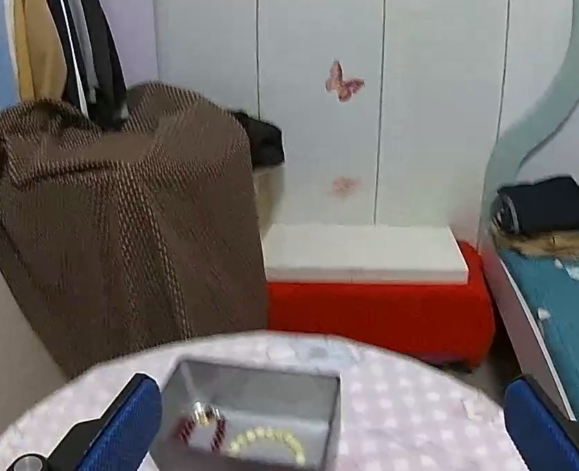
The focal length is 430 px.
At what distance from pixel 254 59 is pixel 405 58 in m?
0.479

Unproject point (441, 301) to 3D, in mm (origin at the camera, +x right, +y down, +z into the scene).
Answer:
(434, 187, 1162)

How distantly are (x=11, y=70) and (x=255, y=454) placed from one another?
1.034 meters

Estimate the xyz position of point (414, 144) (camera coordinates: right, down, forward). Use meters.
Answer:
(0.405, -0.300, 1.336)

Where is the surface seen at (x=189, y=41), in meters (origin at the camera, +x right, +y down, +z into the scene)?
(-0.341, -0.641, 1.291)

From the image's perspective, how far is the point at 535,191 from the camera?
3.772 feet

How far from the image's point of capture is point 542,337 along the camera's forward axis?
0.845 m

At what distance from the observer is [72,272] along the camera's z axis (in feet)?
2.650

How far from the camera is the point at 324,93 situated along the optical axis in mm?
1314

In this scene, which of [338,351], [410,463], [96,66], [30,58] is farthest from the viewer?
[96,66]

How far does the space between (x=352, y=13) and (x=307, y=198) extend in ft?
2.104

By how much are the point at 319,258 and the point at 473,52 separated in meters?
0.816

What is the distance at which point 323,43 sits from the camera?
4.082 ft

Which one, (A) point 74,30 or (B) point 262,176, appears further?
(B) point 262,176

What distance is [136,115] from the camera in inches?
46.49

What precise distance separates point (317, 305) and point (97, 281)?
647 millimetres

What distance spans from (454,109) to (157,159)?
3.131 ft

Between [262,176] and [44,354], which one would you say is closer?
[44,354]

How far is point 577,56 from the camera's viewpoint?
107.1cm

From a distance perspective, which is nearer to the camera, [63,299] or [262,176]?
[63,299]

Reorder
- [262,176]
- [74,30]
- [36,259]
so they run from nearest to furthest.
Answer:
[36,259], [74,30], [262,176]

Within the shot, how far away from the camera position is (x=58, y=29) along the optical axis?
3.192 ft

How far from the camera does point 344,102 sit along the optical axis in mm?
1318
